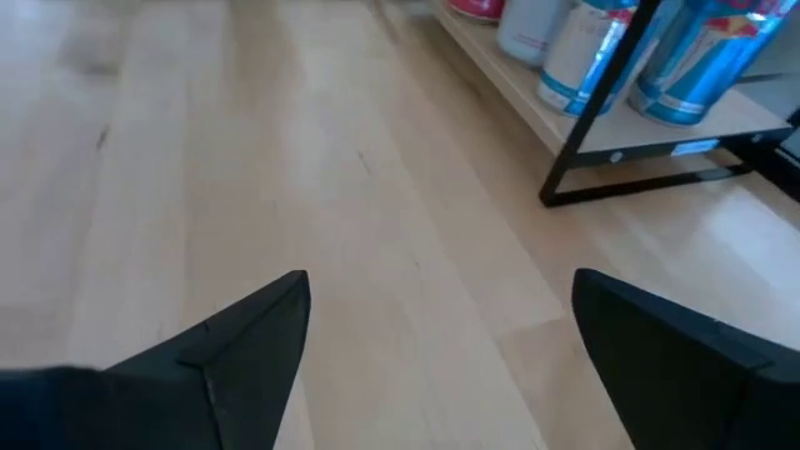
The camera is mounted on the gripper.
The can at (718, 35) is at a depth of 9.0 inches.
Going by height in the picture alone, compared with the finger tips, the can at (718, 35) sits higher.
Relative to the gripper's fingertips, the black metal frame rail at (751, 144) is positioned 10.2 inches to the right, 0.1 inches up and 8.6 inches forward.
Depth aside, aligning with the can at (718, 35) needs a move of 6.6 inches to the right and 2.9 inches up.
